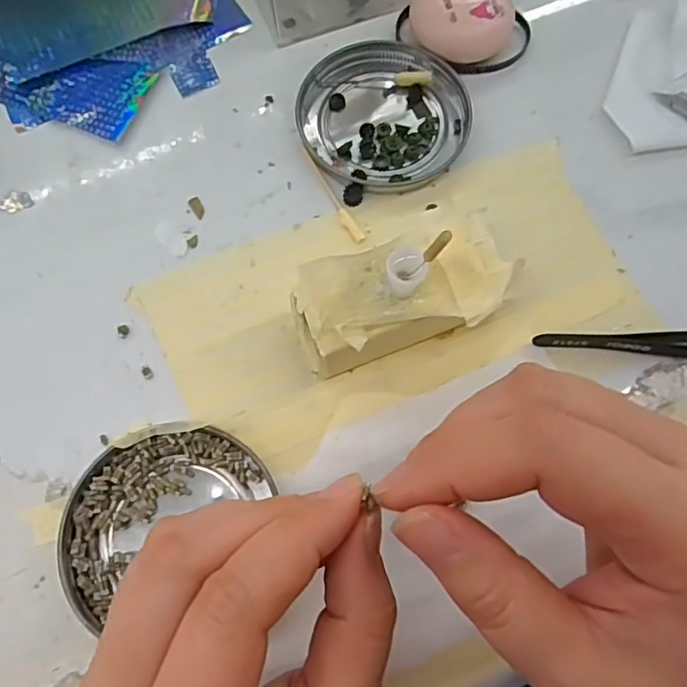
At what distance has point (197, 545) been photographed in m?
0.144

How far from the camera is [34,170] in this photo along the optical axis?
280mm

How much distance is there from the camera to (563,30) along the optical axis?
29.9cm

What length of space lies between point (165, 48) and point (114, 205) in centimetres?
8.6

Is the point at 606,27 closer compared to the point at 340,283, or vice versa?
the point at 340,283

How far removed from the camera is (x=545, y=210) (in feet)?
0.891

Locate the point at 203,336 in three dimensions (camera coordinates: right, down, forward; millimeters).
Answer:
(-59, -3, 254)

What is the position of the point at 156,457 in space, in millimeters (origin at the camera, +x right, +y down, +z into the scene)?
(-73, 45, 236)

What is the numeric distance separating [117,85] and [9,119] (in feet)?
0.174

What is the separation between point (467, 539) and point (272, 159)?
20.3 centimetres

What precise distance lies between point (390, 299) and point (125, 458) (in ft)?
0.389

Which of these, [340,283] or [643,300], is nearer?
[340,283]

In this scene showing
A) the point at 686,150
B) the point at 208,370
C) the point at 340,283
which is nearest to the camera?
the point at 340,283

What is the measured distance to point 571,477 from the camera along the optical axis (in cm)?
12.9

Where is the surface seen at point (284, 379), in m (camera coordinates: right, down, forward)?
(-0.024, 0.015, 0.249)

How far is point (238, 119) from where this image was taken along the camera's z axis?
288mm

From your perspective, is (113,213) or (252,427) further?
(113,213)

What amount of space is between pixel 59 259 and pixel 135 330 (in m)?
0.050

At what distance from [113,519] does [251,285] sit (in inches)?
4.26

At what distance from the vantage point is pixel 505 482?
134 mm

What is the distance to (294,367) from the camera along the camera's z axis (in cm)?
25.1

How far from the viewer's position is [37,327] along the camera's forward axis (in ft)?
0.841

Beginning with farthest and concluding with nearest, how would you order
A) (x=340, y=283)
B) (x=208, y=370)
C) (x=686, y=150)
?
(x=686, y=150), (x=208, y=370), (x=340, y=283)
